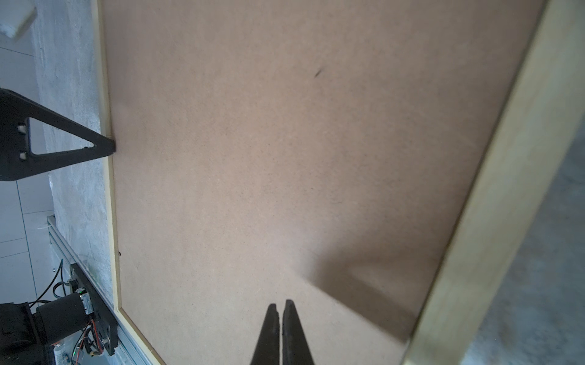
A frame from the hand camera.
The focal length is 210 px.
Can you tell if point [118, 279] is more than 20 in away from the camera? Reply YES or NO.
NO
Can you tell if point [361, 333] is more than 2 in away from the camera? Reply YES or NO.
YES
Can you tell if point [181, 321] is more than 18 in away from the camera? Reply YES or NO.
NO
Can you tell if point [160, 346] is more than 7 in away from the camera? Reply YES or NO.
YES
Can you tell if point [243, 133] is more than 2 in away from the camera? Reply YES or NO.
YES
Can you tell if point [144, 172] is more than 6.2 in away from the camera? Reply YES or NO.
YES
